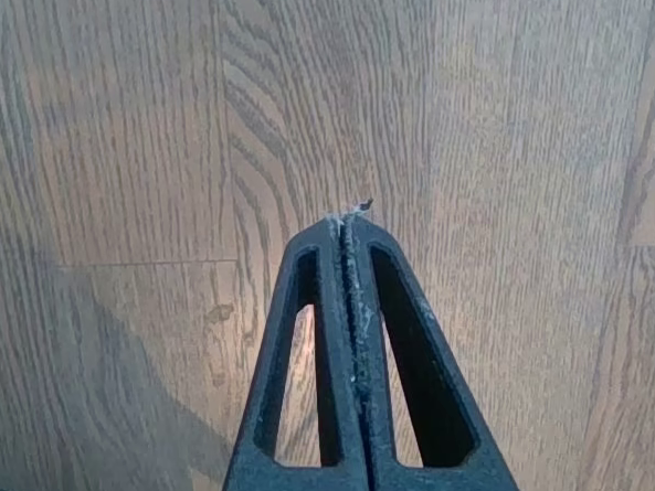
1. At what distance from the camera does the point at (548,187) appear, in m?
0.454 meters
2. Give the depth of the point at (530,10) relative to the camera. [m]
0.414 meters
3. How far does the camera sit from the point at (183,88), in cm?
42.8 centimeters
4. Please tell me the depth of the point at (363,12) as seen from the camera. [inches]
16.3 inches
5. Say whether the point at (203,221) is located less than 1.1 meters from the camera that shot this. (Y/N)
Y
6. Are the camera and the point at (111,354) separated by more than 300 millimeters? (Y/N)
Y
